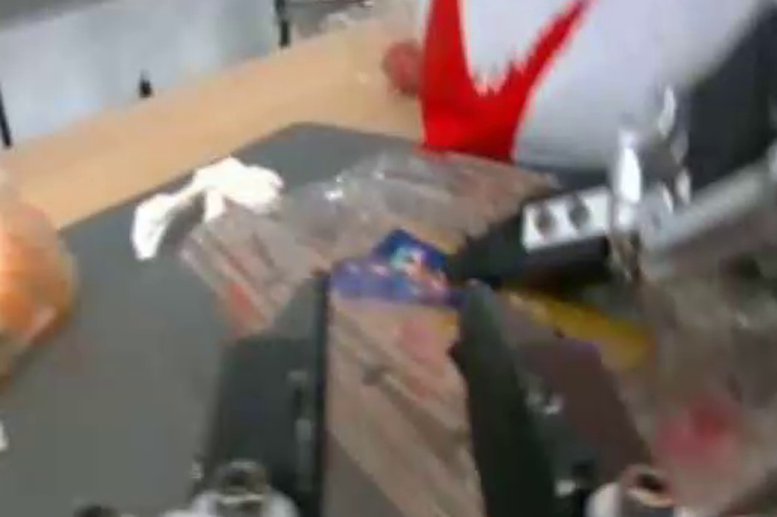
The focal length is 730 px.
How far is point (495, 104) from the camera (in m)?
0.372
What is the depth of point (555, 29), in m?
0.330
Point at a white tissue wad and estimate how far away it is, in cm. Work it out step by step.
Pixel: (208, 196)
Opposite edges: (131, 232), (275, 171)
Apparent span = √((275 − 131)² + (232 − 171)²) = 156 px
Real span ≈ 7.9 cm
Distance = focal length × real span ÷ apparent span = 730 × 7.9 ÷ 156 = 37.0 cm
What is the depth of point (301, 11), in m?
2.021
